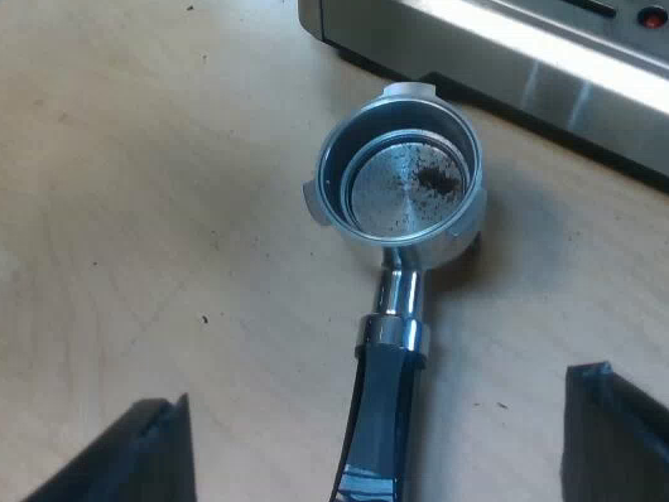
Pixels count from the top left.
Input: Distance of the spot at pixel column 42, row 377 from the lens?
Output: It's about 33.4 cm away.
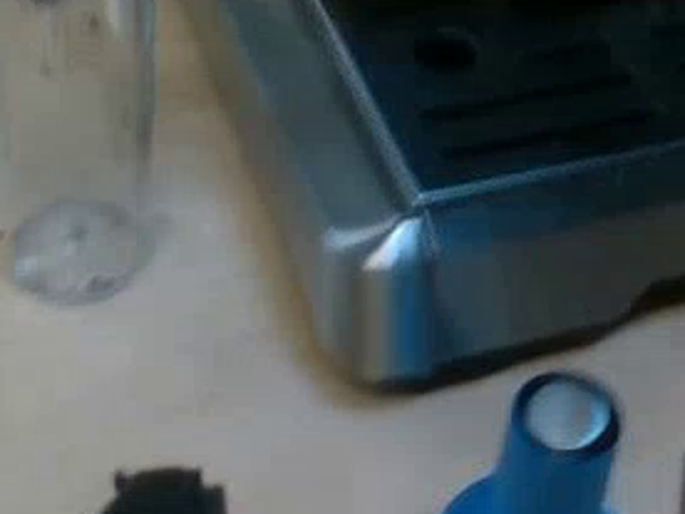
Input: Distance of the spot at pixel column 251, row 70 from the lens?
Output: It's about 42.7 cm away.
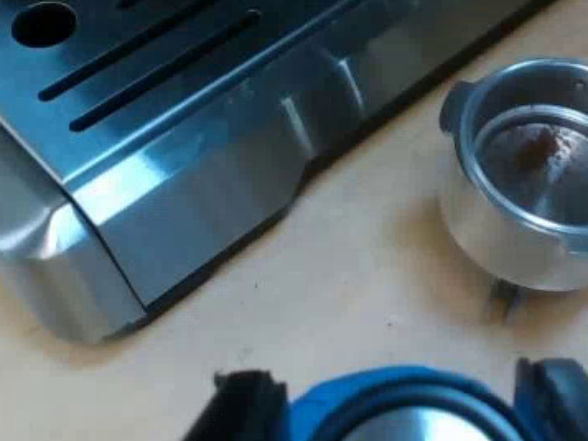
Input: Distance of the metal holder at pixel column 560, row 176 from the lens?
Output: It's about 27.6 cm away.
